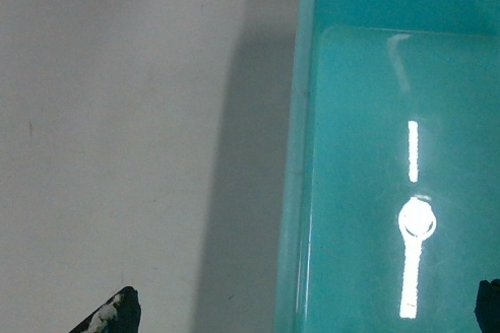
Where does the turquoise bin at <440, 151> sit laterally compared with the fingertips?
6.9 cm to the right to line up with the turquoise bin at <440, 151>.
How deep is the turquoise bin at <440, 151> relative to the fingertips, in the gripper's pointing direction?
The turquoise bin at <440, 151> is 10.2 cm ahead.
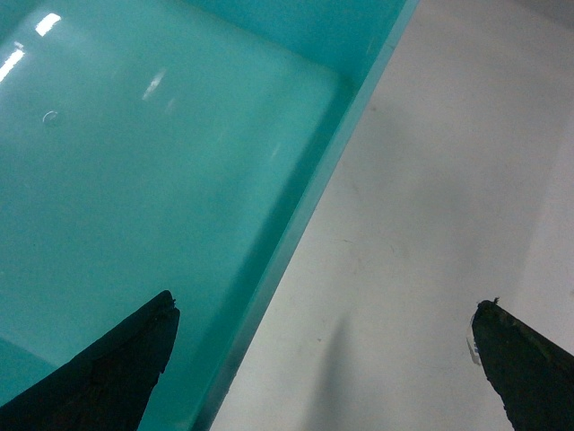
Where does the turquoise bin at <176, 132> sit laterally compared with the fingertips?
7.9 cm to the left to line up with the turquoise bin at <176, 132>.
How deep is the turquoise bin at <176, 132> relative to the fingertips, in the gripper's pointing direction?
The turquoise bin at <176, 132> is 13.0 cm ahead.
